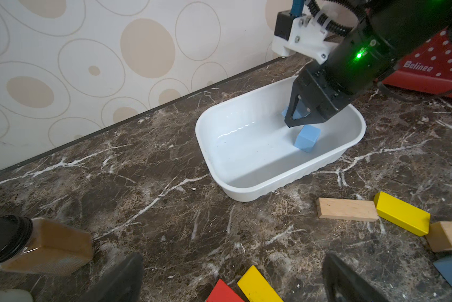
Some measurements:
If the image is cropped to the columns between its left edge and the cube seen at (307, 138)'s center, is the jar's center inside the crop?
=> yes
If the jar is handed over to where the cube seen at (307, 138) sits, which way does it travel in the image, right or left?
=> right
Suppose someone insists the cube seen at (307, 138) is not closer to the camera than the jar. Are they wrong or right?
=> right
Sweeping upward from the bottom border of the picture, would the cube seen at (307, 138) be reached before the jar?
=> no
